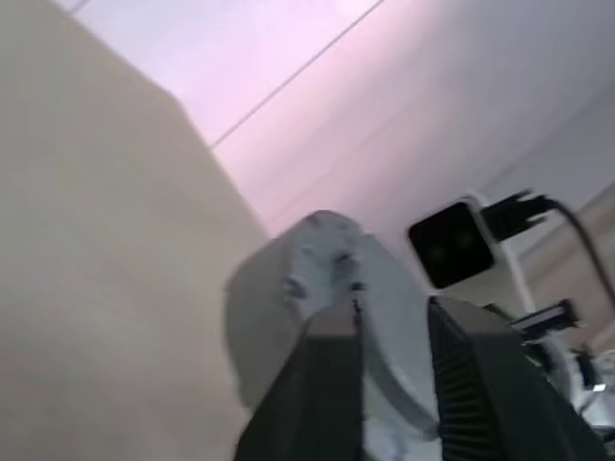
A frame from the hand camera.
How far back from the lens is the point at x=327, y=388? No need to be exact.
About 7 centimetres.

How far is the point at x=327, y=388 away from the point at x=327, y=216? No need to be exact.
About 10 centimetres.

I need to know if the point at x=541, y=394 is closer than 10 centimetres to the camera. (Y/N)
Y.

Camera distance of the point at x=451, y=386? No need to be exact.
About 8 centimetres.

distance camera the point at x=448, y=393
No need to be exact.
About 8 centimetres.

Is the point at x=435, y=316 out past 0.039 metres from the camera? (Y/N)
Y.

